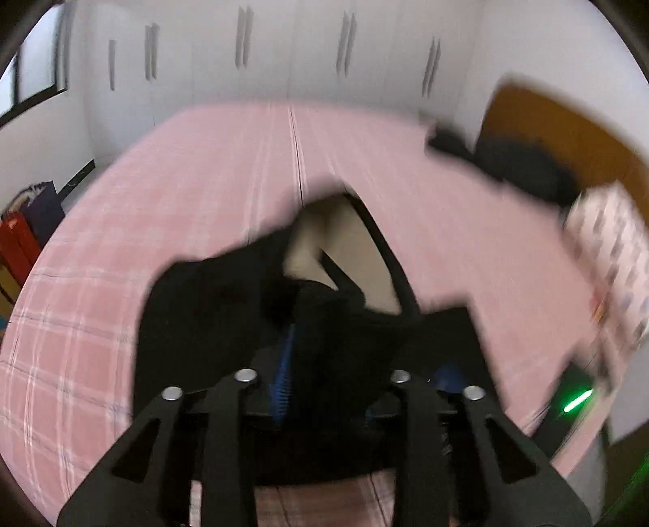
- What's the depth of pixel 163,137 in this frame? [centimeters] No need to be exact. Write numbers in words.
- Sixty-four centimetres
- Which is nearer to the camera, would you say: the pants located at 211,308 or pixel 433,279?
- The pants located at 211,308
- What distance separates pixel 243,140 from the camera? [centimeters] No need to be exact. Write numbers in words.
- Sixty-three centimetres
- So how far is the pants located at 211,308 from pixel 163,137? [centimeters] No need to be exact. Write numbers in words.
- Seventy-three centimetres
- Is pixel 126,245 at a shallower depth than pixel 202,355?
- No
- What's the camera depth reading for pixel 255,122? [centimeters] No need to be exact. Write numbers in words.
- Seventy-eight centimetres
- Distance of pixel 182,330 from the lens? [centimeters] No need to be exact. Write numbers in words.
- Twenty-two centimetres
